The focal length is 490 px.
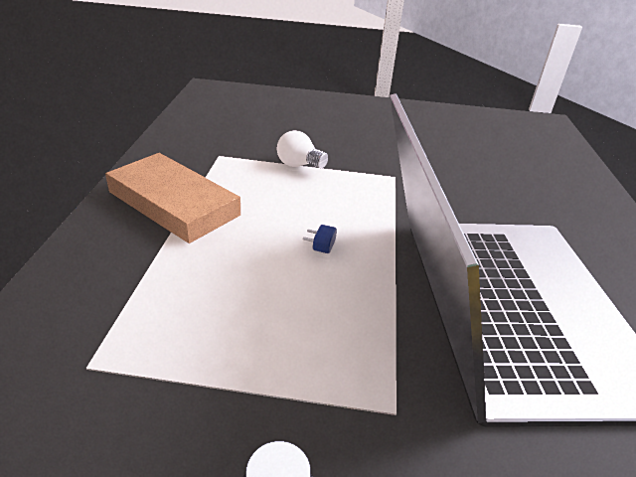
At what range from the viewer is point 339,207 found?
738 mm

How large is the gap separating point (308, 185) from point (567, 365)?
0.44 meters

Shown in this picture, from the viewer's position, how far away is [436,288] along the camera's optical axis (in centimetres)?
54.3

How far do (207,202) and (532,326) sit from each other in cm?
43.2

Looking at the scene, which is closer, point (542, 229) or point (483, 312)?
point (483, 312)

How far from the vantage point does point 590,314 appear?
1.877 ft

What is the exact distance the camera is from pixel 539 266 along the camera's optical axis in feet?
2.09

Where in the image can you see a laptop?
(527, 312)

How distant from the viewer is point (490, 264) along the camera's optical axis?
0.63 m

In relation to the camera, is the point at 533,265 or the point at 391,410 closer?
the point at 391,410

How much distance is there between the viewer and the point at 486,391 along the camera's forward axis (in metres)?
0.48

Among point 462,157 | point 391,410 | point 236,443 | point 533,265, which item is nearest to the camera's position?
point 236,443

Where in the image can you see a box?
[174, 196]

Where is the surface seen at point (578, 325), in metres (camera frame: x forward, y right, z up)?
(0.556, 0.295, -0.098)

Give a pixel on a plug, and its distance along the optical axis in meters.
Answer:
(323, 238), 0.632 meters

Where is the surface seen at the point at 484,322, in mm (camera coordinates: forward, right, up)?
(550, 186, -94)

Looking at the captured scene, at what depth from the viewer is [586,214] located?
773mm

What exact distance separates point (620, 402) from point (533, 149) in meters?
0.59

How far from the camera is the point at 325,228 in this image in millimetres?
650

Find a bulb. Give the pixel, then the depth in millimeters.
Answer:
[299, 150], 788 millimeters

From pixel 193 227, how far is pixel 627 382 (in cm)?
51.9
